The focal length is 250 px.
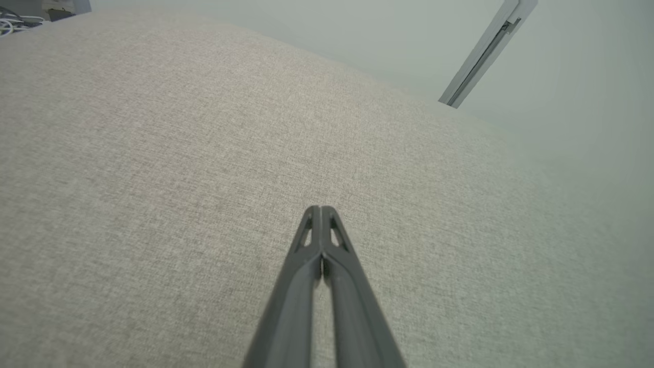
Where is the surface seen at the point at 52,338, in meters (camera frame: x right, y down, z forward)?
(-0.112, 0.059, 0.095)

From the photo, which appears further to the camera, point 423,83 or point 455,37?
point 423,83

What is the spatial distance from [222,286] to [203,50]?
0.258m

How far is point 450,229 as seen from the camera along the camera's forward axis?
0.621 feet

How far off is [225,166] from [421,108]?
11.04 inches

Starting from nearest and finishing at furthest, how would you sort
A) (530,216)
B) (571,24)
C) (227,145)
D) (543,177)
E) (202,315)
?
(202,315) → (227,145) → (530,216) → (543,177) → (571,24)

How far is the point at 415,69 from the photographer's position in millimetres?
633

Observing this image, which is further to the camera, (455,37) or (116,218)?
(455,37)

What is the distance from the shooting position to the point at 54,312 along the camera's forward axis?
9.9 cm

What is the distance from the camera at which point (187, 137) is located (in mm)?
173

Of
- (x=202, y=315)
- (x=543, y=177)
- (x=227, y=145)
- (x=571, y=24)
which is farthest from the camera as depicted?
(x=571, y=24)

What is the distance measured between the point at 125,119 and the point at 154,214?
8.4 centimetres

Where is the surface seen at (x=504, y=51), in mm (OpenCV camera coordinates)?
(431, -347, 590)

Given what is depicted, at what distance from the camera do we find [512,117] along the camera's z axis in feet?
2.271

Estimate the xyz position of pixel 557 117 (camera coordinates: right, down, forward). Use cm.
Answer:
(63.9, -21.2, 66.8)

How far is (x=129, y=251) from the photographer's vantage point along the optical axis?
0.120m

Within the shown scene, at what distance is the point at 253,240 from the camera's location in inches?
5.55

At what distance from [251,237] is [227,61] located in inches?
8.36

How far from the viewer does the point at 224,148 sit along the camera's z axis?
0.175 meters

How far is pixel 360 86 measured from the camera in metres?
0.323

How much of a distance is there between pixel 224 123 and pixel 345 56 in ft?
1.774

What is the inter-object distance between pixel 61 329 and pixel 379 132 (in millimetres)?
251
